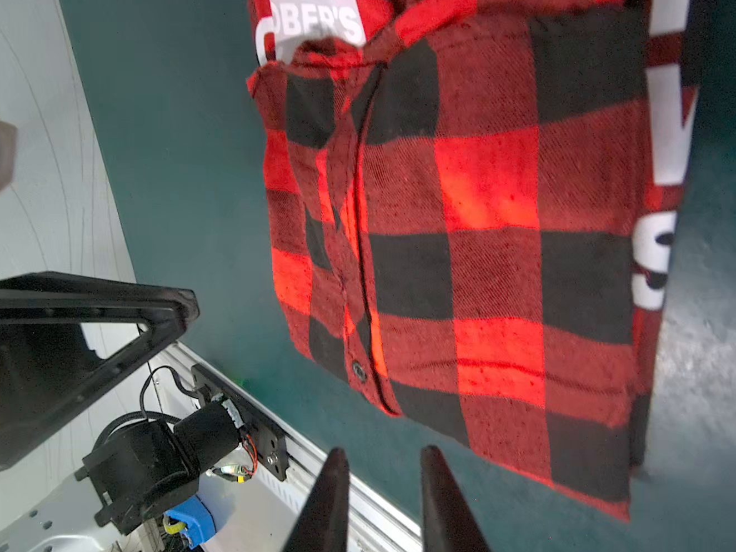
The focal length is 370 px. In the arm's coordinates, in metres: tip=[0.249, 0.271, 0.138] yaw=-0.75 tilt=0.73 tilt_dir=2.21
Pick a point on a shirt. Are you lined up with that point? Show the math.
Shirt: at (474, 189)
Spot straight below the gripper: (513, 322)
Offset right in the picture ≈ -0.018 m
Offset up in the picture ≈ 0.053 m
Picture right, in the arm's axes = (cos(yaw), sin(yaw)) = (cos(-0.75), sin(-0.75)) = (0.732, -0.682)
Picture up, in the arm's axes = (-sin(yaw), cos(yaw)) = (0.682, 0.732)
Move = offset right × picture right + offset up × picture up = -0.018 × (0.732, -0.682) + 0.053 × (0.682, 0.732) = (0.023, 0.051) m
Goal = tip + move = (0.249, 0.271) + (0.023, 0.051) = (0.272, 0.322) m
Distance to move = √(0.023² + 0.051²) = 0.056 m
Lined up (within 0.02 m)? 0.056 ≥ 0.02, so no
